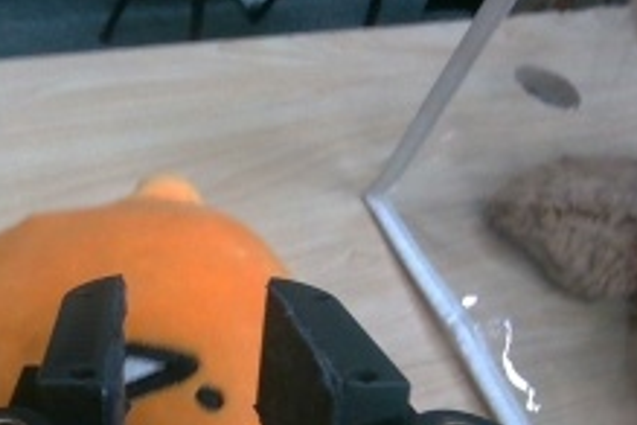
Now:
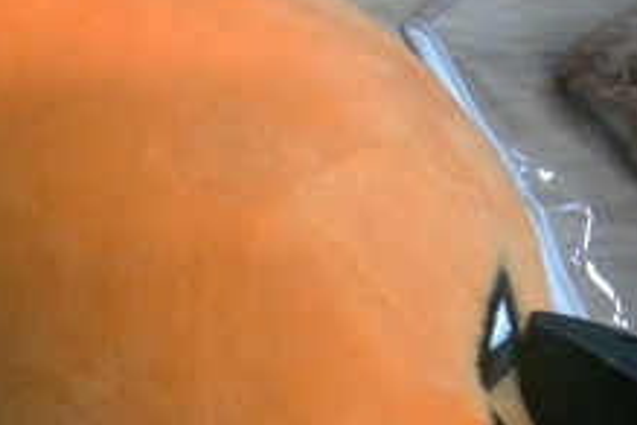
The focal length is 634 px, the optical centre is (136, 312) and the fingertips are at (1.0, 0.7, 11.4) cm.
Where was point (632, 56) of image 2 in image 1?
[531, 205]
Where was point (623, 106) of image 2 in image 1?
[533, 240]
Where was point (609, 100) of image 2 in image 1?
[522, 236]
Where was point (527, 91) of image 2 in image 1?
[463, 232]
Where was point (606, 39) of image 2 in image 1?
[512, 193]
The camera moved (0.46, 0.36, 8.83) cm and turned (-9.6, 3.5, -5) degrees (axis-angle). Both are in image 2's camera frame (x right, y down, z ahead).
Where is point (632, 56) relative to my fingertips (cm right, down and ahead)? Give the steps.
Same point in image 1: (531, 205)
Lens distortion: small
With the camera's turn undone = (531, 205) rotated by (9.6, -3.5, 5) degrees = (505, 132)
Parallax in x = 505 - 632 = -127 px
Pixels from centre = 505 - 136 = 369 px
Depth = (focal length × move right - pixels from centre × move ahead) / parallax = (634 × 0.46 - 369 × 8.83) / (-127) = (291.64 - 3258.27) / (-127) = -2966.63 / (-127) = 23.4 cm
Right of the camera ≈ 18.5 cm
Down from the camera ≈ -9.6 cm
Offset = (right, down, depth) - fingertips = (18.5, -9.6, 23.4) - (1.0, 0.7, 11.4) = (17.5, -10.3, 12.0) cm
Between the fingers? no
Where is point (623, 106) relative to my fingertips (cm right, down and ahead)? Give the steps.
Same point in image 1: (533, 240)
Lens distortion: small
With the camera's turn undone = (533, 240) rotated by (9.6, -3.5, 5) degrees = (501, 168)
Parallax in x = 501 - 623 = -122 px
Pixels from centre = 501 - 136 = 365 px
Depth = (focal length × move right - pixels from centre × move ahead) / parallax = (634 × 0.46 - 365 × 8.83) / (-122) = (291.64 - 3222.95) / (-122) = -2931.31 / (-122) = 24.0 cm
Right of the camera ≈ 18.7 cm
Down from the camera ≈ -7.9 cm
Offset = (right, down, depth) - fingertips = (18.7, -7.9, 24.0) - (1.0, 0.7, 11.4) = (17.7, -8.6, 12.6) cm
Between the fingers? no
